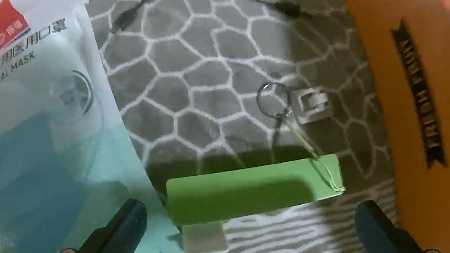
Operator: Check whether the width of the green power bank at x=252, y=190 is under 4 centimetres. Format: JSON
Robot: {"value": true}
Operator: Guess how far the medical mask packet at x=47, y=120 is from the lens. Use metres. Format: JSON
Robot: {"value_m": 0.115}
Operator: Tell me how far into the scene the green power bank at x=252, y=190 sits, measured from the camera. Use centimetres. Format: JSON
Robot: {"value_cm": 12.3}
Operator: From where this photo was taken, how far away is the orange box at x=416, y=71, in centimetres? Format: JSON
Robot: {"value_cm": 12.7}
